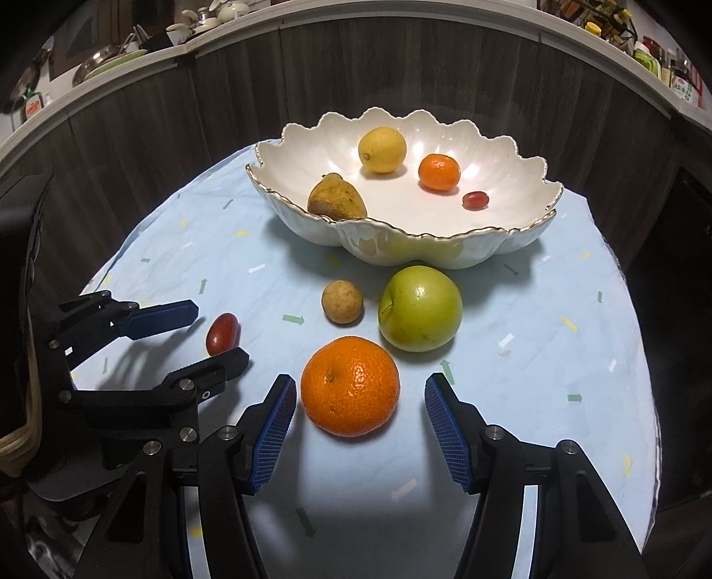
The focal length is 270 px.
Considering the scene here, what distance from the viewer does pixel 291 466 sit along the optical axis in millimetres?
118

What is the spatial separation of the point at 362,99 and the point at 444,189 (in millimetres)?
443

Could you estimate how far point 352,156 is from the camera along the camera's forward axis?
301 mm

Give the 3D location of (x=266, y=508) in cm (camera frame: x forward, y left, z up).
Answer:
(10.3, 4.6, -9.9)

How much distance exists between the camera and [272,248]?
8.68 inches

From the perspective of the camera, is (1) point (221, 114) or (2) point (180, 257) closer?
(2) point (180, 257)

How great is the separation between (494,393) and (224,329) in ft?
0.542

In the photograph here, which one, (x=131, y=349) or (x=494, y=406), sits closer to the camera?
(x=494, y=406)

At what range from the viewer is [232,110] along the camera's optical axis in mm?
610

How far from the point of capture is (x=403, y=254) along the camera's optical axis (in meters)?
0.154

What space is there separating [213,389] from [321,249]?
139mm

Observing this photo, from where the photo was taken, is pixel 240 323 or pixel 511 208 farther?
pixel 511 208

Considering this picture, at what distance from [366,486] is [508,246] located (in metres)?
0.169

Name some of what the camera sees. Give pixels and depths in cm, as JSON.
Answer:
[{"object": "orange", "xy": [349, 385], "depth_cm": 11.0}]

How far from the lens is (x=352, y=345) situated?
123mm

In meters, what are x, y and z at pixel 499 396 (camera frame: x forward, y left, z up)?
(0.137, -0.080, -0.051)

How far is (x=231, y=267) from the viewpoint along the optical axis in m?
0.208

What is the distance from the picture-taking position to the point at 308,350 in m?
0.162
